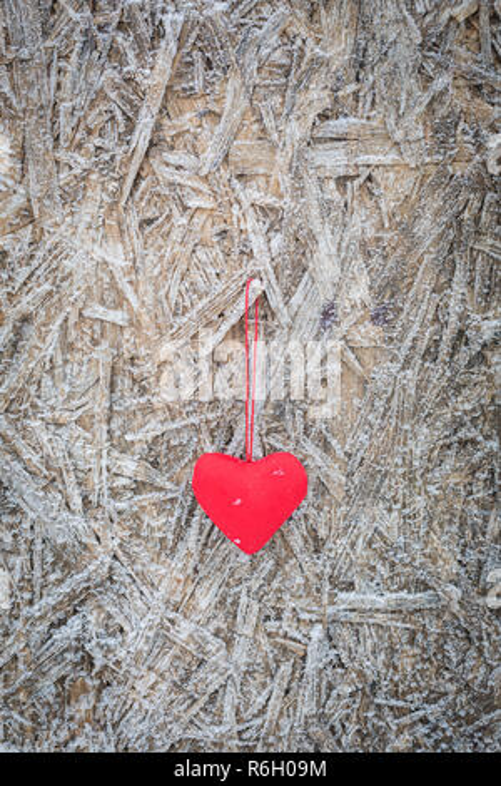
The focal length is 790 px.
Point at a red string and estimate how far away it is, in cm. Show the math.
Pixel: (247, 392)
Edge pixels: (249, 460), (251, 278)
Size in pixels = √((251 - 249)² + (460 - 278)²) = 182 px
Actual size ≈ 10.0 cm
Depth = focal length · actual size / size in pixels = 790 · 10.0 / 182 = 43.4 cm
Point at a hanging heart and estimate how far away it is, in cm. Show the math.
Pixel: (249, 480)
Edge pixels: (249, 280), (249, 551)
Size in pixels = 551 - 280 = 271 px
Actual size ≈ 14.0 cm
Depth = focal length · actual size / size in pixels = 790 · 14.0 / 271 = 40.8 cm
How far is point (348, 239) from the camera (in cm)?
42.7
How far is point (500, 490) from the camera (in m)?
0.44
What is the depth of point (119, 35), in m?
0.42
